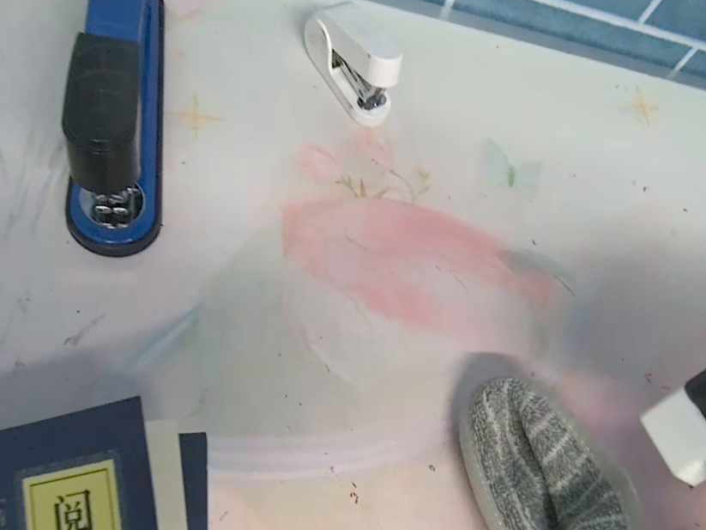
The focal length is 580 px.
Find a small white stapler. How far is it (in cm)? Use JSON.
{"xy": [352, 49], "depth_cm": 31.9}
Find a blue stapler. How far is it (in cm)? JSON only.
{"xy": [117, 67], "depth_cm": 24.2}
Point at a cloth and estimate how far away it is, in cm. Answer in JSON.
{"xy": [558, 500], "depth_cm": 27.2}
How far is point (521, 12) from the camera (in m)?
0.442
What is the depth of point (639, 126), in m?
0.424
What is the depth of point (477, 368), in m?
0.309
